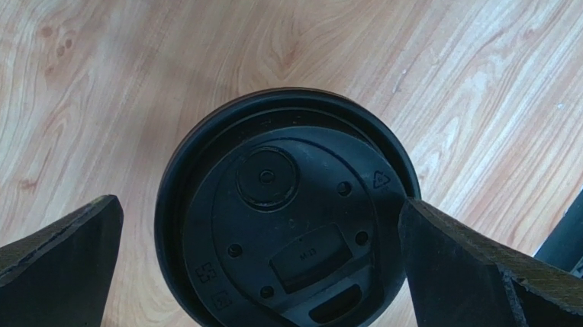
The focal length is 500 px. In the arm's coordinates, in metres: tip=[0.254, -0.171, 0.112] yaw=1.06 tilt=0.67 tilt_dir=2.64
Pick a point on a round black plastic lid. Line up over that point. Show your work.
Round black plastic lid: pixel (288, 184)
Going straight down, the gripper lands at: (260, 212)
Offset right in the image ≈ 0.008 m
Offset up in the image ≈ 0.008 m
Image right, in the arm's axes = (cos(yaw), sin(yaw)) = (cos(1.06), sin(1.06)) = (0.489, 0.872)
Image up, in the arm's axes = (-sin(yaw), cos(yaw)) = (-0.872, 0.489)
Move = offset right × image right + offset up × image up = 0.008 × (0.489, 0.872) + 0.008 × (-0.872, 0.489) = (-0.003, 0.011) m
New position = tip + move = (0.254, -0.171) + (-0.003, 0.011) = (0.251, -0.160) m
Distance to move = √((-0.003)² + 0.011²) = 0.011 m
Already lined up (within 0.02 m)? 0.011 < 0.02, so yes
